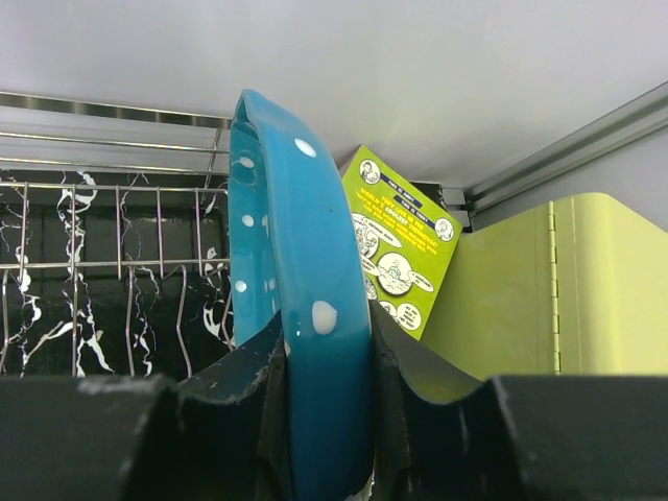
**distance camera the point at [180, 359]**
33.4 centimetres

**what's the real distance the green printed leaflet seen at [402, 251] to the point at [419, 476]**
30.8 centimetres

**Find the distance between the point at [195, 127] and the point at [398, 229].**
18.6 centimetres

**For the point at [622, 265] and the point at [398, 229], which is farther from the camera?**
The point at [398, 229]

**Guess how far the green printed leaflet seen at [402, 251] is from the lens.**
36.3 centimetres

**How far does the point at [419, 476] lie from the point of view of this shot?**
6.1 centimetres

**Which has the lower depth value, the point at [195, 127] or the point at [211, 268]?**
The point at [195, 127]

